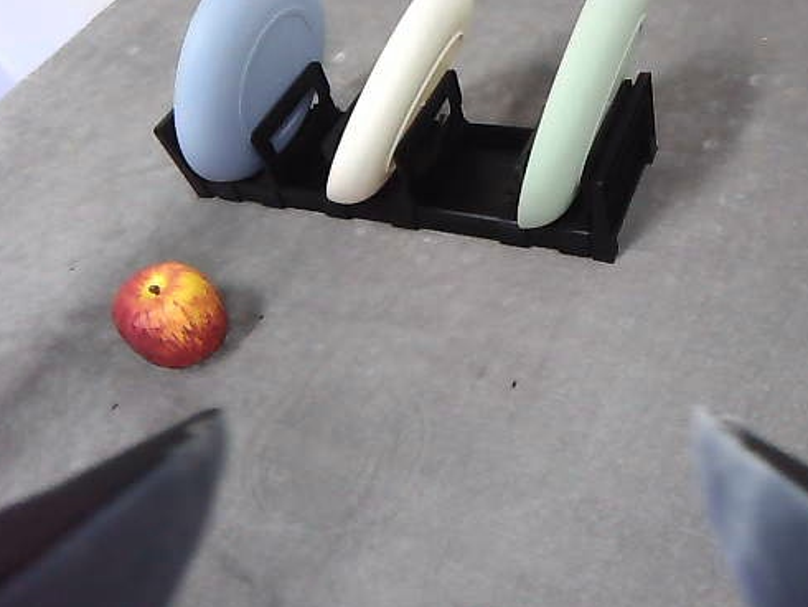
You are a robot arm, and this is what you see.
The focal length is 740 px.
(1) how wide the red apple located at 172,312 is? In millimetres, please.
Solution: 80
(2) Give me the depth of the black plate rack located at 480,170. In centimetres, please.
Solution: 61.2
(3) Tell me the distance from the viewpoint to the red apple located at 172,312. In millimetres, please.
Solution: 516
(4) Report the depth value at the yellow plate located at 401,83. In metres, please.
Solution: 0.476
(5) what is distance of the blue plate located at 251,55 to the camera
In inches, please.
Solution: 21.5
